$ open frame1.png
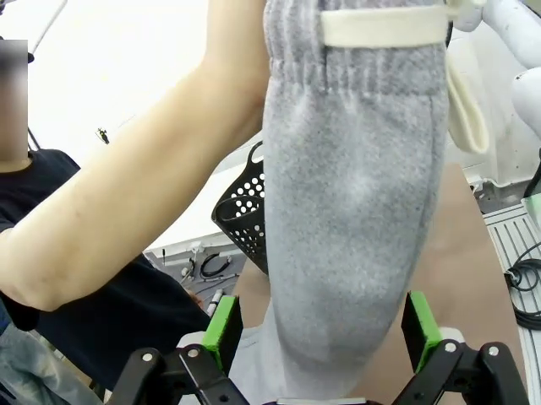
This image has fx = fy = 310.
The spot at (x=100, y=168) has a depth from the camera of 17.4 cm.
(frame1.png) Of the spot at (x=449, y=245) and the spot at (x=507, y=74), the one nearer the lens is the spot at (x=449, y=245).
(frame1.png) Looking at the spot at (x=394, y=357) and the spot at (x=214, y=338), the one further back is the spot at (x=394, y=357).
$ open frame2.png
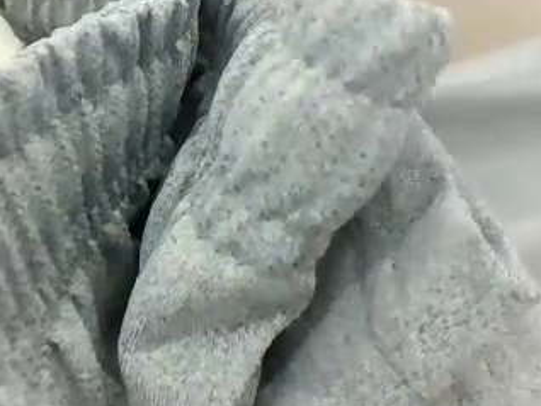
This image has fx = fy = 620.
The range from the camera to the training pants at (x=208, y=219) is 8.3 cm.
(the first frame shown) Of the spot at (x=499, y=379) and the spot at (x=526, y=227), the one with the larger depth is the spot at (x=526, y=227).
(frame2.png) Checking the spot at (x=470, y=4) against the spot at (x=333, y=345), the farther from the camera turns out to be the spot at (x=470, y=4).
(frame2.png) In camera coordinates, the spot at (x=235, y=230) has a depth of 8.3 cm.
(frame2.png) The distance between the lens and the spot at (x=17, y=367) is 7.7 cm.
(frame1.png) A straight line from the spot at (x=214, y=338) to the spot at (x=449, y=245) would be 54.0 cm long.
